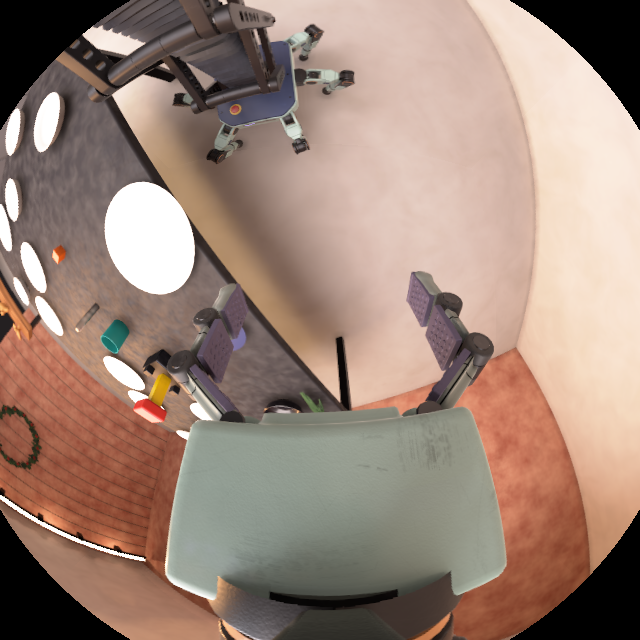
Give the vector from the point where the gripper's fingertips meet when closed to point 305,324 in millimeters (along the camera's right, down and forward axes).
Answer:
(-111, 52, 1508)

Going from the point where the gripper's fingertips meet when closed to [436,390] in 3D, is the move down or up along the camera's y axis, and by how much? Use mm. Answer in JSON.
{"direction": "down", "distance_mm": 43}

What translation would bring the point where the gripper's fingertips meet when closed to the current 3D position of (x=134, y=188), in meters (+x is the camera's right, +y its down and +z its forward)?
(-0.409, -0.268, 0.170)

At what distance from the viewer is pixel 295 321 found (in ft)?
5.34

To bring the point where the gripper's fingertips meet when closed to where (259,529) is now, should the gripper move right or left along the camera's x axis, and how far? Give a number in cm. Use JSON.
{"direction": "left", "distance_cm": 1.6}

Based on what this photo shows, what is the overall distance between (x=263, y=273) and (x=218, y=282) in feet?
2.94

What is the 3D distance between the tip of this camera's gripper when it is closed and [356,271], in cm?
127.6

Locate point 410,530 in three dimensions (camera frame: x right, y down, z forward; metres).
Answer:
(0.018, 0.041, 0.027)

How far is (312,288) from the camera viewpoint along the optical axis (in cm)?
144.4

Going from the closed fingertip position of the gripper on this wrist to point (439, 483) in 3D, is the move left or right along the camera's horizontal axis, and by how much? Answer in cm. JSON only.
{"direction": "right", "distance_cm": 2.2}

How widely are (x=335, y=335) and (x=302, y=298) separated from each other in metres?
0.42

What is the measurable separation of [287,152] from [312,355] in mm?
1505

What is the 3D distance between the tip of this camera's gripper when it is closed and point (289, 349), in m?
0.56

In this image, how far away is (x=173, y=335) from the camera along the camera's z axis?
61.6cm

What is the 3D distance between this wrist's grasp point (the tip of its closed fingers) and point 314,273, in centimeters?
126.2

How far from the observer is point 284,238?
121.6cm

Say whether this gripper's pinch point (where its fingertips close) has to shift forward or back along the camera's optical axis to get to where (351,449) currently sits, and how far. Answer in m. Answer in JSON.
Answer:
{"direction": "back", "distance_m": 0.095}

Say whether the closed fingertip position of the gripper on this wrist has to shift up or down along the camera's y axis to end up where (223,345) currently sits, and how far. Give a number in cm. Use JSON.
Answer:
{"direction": "down", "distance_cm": 3.2}

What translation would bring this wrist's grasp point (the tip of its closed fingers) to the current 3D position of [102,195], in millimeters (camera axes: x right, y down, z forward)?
(-548, -293, 166)

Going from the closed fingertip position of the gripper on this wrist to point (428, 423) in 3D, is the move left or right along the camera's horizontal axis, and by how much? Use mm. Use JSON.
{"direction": "right", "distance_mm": 22}
